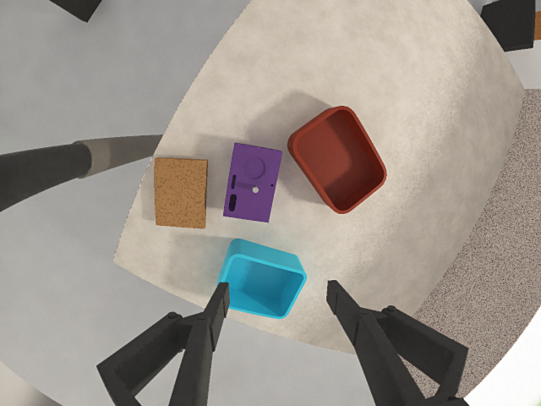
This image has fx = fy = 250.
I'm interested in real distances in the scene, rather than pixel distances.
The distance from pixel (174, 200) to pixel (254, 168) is 18.3 centimeters.
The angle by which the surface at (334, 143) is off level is 0°.
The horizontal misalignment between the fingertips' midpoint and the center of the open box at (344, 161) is 19.2 centimeters.
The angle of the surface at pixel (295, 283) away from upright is 1°.
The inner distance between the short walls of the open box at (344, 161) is 18.6 centimeters.
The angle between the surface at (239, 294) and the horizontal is 89°.
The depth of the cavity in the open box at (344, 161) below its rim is 5.0 centimeters.
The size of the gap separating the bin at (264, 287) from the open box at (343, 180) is 14.3 centimeters.
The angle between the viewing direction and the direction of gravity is 18°.
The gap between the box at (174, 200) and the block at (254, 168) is 4.0 centimeters.
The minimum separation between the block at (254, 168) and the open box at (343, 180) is 1.9 centimeters.
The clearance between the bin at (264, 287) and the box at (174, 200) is 7.0 centimeters.
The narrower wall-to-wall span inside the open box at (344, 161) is 13.8 centimeters.
